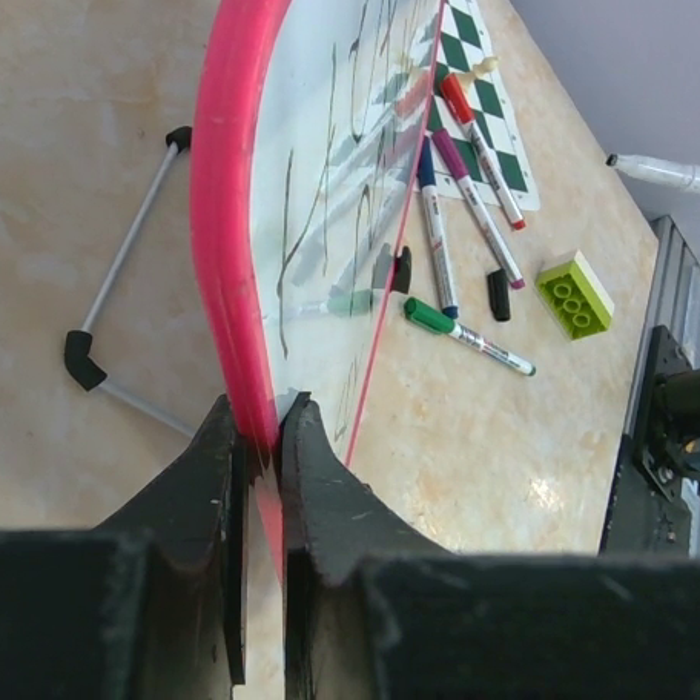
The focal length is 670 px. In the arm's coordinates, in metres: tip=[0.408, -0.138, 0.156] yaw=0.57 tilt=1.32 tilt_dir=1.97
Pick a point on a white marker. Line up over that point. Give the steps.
White marker: at (696, 178)
Spot straight below the gripper: (51, 498)
Offset right in the image ≈ 0.161 m
Offset up in the image ≈ 0.106 m
Image right, in the arm's axes = (cos(yaw), sin(yaw)) = (cos(0.57), sin(0.57)) = (0.842, 0.540)
Image up, in the arm's axes = (-sin(yaw), cos(yaw)) = (-0.540, 0.842)
Move = offset right × image right + offset up × image up = 0.161 × (0.842, 0.540) + 0.106 × (-0.540, 0.842) = (0.078, 0.176) m
New position = tip + move = (0.408, -0.138) + (0.078, 0.176) = (0.486, 0.038) m
Distance to move = √(0.078² + 0.176²) = 0.193 m
Lined up already (within 0.02 m)? 0.193 ≥ 0.02, so no
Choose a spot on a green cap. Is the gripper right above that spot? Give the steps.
Green cap: at (424, 315)
Spot straight below the gripper: (51, 498)
Offset right in the image ≈ 0.230 m
Offset up in the image ≈ 0.140 m
Image right, in the arm's axes = (cos(yaw), sin(yaw)) = (cos(0.57), sin(0.57)) = (0.842, 0.540)
Image up, in the arm's axes = (-sin(yaw), cos(yaw)) = (-0.540, 0.842)
Move = offset right × image right + offset up × image up = 0.230 × (0.842, 0.540) + 0.140 × (-0.540, 0.842) = (0.118, 0.242) m
New position = tip + move = (0.408, -0.138) + (0.118, 0.242) = (0.526, 0.104) m
Distance to move = √(0.118² + 0.242²) = 0.269 m
Lined up (within 0.02 m)? 0.269 ≥ 0.02, so no
